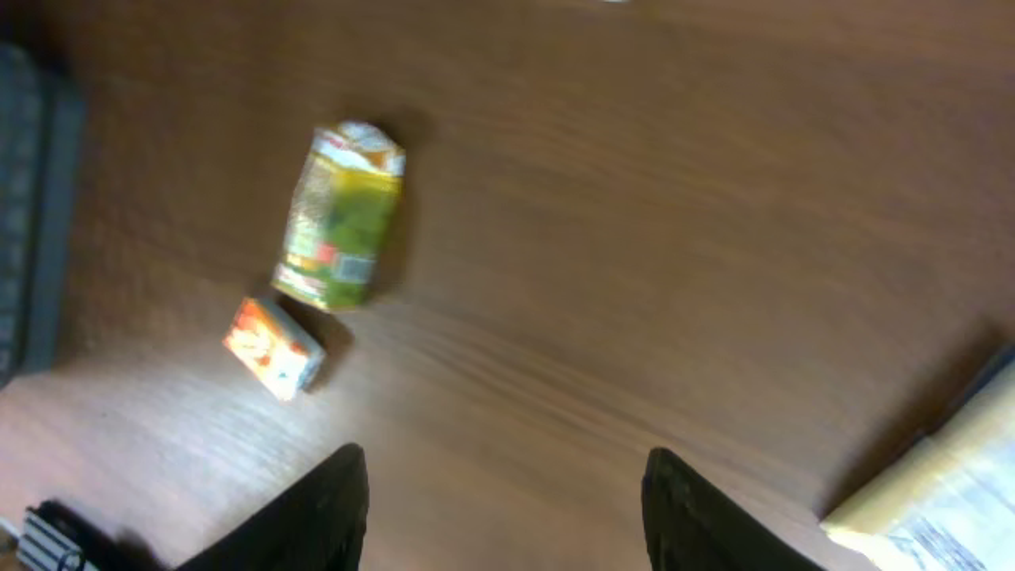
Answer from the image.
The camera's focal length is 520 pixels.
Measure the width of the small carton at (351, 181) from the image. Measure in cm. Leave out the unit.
6.9
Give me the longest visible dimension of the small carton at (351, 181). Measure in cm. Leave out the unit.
13.9
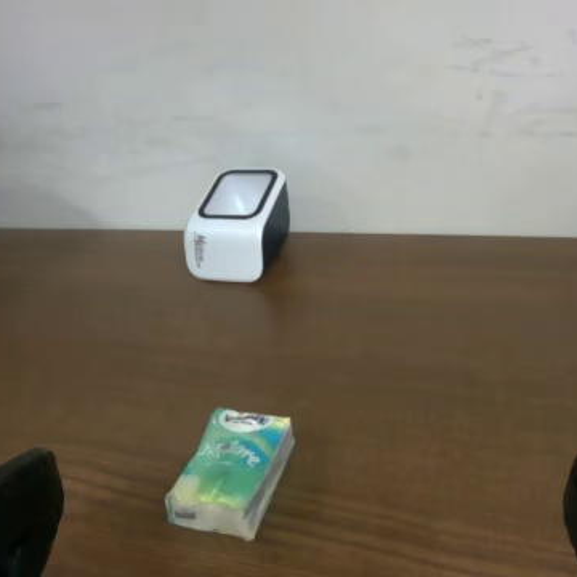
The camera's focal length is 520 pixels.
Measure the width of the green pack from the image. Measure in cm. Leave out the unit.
4.9
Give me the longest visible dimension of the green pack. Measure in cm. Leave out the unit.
7.1
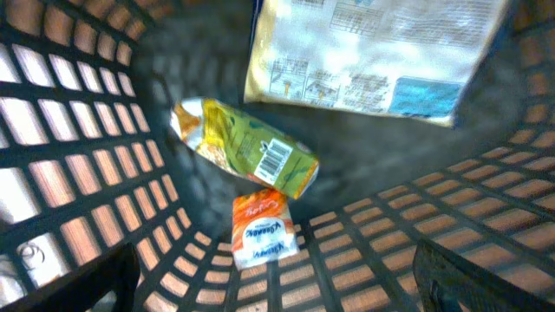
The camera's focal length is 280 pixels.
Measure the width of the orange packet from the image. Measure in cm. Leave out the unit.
5.1
